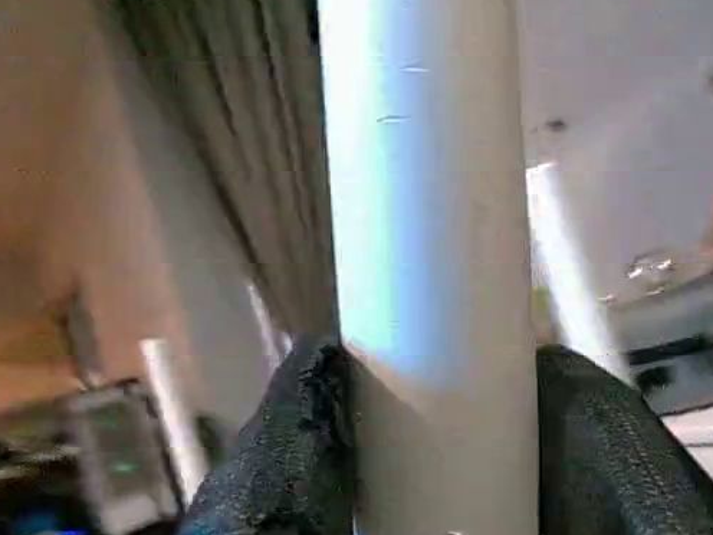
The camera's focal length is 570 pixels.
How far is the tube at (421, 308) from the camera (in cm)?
9.3
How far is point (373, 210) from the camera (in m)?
0.09
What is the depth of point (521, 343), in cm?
9.1
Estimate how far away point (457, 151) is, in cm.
8.5
